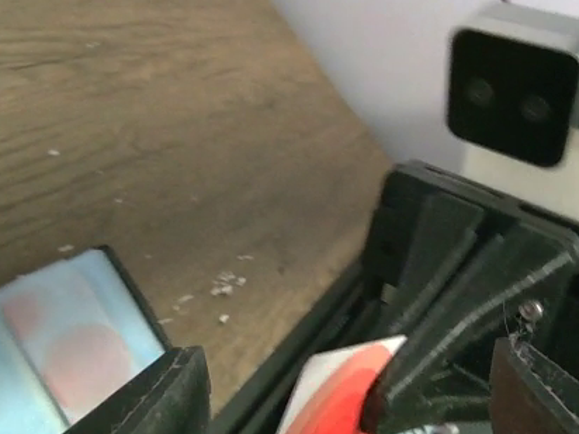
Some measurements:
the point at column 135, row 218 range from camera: 45 cm
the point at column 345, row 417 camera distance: 13 cm
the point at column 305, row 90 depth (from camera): 70 cm
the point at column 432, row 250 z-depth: 16 cm
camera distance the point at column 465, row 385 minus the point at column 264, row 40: -53 cm
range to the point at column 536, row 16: 15 cm
